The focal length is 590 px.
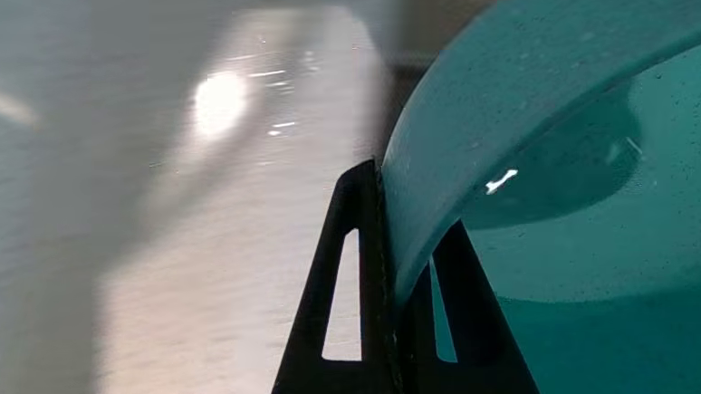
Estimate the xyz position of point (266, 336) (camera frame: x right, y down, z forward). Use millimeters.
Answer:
(-38, 63, 263)

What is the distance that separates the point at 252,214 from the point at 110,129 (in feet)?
0.22

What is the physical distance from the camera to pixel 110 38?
0.22 m

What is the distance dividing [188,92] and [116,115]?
0.03 meters

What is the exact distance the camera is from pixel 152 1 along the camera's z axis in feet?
0.71

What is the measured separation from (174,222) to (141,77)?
6.0 centimetres

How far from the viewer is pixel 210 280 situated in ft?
0.82

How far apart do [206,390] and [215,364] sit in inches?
0.56

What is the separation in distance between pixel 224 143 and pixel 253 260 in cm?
5.3

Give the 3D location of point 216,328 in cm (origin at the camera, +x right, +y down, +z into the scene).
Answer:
(-6.0, 5.8, 25.7)

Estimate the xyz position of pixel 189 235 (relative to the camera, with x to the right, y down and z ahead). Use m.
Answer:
(-0.068, 0.016, 0.245)

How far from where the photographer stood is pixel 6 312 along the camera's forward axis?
234mm

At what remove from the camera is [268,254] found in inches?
10.04

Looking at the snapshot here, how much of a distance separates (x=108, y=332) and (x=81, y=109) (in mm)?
95

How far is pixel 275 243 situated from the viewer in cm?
25.4

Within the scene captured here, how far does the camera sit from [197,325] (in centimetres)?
25.5

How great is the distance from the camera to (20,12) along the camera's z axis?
21.2 centimetres

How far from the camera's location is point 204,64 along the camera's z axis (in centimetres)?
22.7
